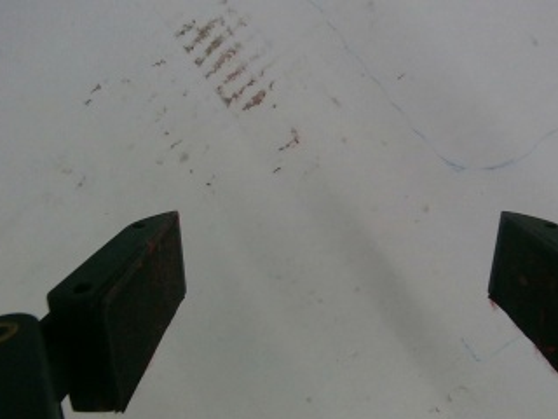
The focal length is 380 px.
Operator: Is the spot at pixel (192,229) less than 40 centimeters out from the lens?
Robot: Yes
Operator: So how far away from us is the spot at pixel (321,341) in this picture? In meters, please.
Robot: 0.230
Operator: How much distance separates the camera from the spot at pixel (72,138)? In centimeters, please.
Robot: 27.7
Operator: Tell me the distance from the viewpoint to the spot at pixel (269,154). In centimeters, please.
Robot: 24.8
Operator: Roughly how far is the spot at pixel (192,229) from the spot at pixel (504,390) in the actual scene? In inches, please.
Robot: 8.3
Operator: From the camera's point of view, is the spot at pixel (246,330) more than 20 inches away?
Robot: No
